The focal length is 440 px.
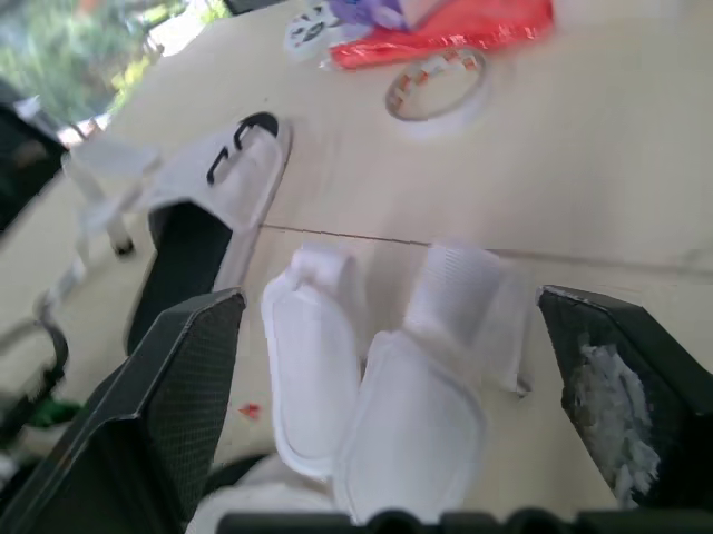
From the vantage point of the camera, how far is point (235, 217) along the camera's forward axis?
12.93 inches

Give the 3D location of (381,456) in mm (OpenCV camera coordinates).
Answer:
(6, 62, 144)

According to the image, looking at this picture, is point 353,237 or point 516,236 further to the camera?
point 353,237

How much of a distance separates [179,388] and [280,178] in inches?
12.80

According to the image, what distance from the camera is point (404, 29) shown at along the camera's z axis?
1.198 feet

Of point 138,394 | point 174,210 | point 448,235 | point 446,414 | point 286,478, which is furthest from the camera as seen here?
point 174,210

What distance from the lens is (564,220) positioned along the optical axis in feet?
0.752

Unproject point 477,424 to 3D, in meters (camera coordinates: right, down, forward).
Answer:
(0.035, 0.047, 0.132)

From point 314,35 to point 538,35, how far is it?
0.266 m

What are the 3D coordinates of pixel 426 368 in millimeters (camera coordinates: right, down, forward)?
(20, 31, 139)

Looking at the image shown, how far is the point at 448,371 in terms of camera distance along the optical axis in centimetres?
13.7

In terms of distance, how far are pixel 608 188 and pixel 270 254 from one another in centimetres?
22.4

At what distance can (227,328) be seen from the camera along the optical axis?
0.295 feet

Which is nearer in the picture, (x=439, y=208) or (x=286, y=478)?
(x=286, y=478)

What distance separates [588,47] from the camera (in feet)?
0.957

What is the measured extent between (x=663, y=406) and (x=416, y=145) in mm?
280

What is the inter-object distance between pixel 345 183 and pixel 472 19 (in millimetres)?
165

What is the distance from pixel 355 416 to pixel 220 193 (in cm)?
22.9

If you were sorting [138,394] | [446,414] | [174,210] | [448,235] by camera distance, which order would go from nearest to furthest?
[138,394], [446,414], [448,235], [174,210]

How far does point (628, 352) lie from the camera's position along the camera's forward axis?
0.069 metres

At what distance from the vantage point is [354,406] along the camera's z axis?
15.8 centimetres

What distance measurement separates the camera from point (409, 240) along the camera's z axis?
0.273 m

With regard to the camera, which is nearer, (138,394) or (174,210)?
(138,394)
